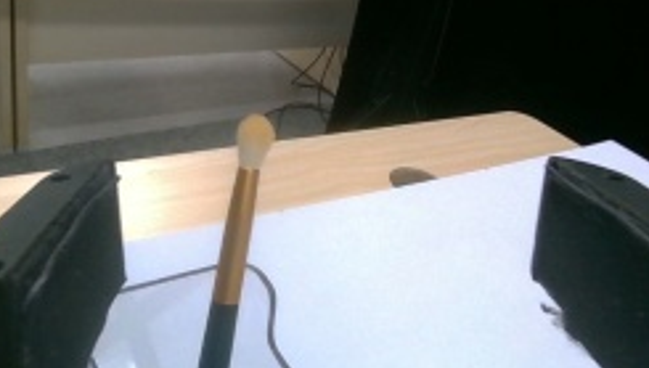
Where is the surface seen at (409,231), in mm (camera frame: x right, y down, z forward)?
(52, 30, 371)

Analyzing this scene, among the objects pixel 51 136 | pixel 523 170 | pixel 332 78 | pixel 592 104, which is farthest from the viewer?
pixel 332 78

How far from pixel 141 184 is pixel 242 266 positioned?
0.238 metres

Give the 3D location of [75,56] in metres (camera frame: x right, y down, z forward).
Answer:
(-0.628, -0.320, 1.382)

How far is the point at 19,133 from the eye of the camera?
1.379m

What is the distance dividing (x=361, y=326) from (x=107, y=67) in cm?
145.0

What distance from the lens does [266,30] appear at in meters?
1.730

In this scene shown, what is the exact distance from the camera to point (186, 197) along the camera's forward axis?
14.48 inches

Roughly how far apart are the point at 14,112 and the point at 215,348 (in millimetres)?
1417

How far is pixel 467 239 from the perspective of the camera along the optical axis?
0.381 m

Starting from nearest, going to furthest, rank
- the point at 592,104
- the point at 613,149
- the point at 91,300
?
the point at 91,300 < the point at 613,149 < the point at 592,104

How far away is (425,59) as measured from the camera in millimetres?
1543

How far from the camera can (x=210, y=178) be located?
392 mm

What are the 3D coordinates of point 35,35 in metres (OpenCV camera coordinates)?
(-0.683, -0.350, 1.285)

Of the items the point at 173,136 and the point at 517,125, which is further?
the point at 173,136

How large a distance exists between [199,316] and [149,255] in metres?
0.046

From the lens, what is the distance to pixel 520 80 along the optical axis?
137.3cm

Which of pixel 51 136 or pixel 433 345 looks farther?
pixel 51 136

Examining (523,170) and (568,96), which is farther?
(568,96)

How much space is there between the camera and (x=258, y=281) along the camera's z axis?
295 millimetres

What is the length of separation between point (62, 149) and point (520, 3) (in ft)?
3.948

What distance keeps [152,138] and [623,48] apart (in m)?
1.207

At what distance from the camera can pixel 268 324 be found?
27.4cm
